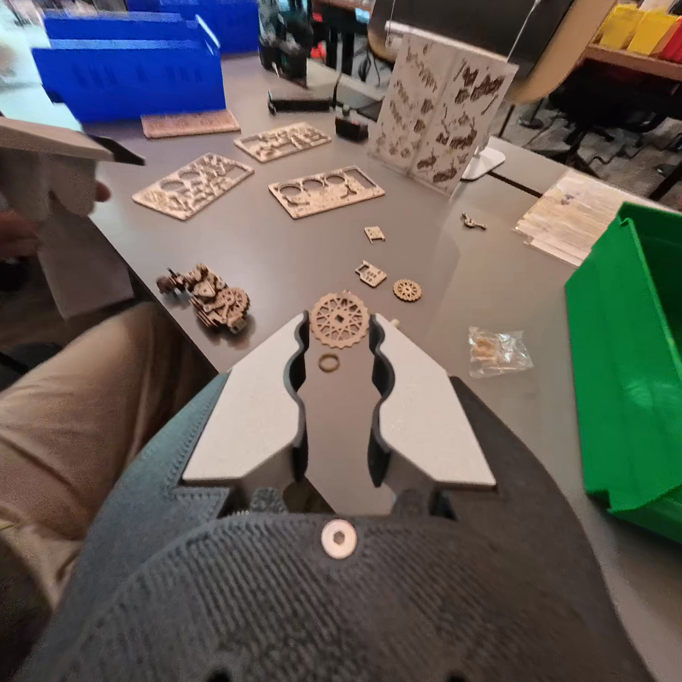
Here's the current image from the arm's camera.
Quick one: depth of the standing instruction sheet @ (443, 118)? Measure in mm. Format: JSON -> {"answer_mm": 442}
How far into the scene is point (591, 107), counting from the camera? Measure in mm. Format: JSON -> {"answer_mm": 1634}
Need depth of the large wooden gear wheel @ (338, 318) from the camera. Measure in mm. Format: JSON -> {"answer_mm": 156}
